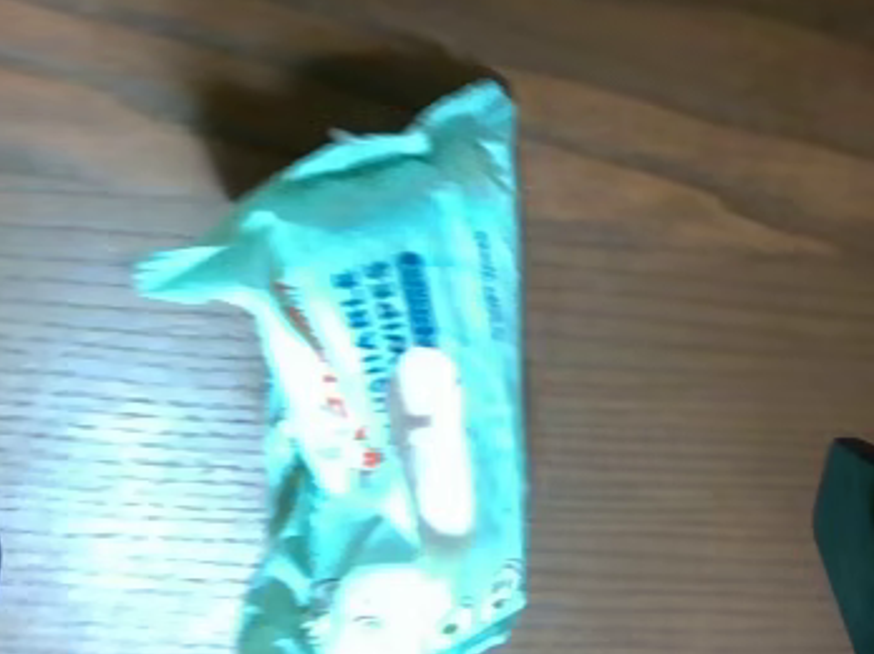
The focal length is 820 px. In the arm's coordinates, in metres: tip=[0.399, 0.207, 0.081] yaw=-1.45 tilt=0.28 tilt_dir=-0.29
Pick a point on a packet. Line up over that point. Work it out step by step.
Packet: at (358, 252)
Where the gripper would land: (338, 319)
Gap right in the image ≈ 0.001 m
Gap up in the image ≈ 0.025 m
Image right, in the arm's axes = (cos(yaw), sin(yaw)) = (cos(-1.45), sin(-1.45)) = (0.121, -0.993)
Image up, in the arm's axes = (-sin(yaw), cos(yaw)) = (0.993, 0.121)
Move = gap right * image right + gap up * image up = 0.001 * (0.121, -0.993) + 0.025 * (0.993, 0.121) = (0.025, 0.002) m
New position = tip + move = (0.399, 0.207) + (0.025, 0.002) = (0.424, 0.209) m
Distance to move = sqrt(0.025^2 + 0.002^2) = 0.025 m
Lined up before the move (within 0.02 m)? 0.025 >= 0.02, so no
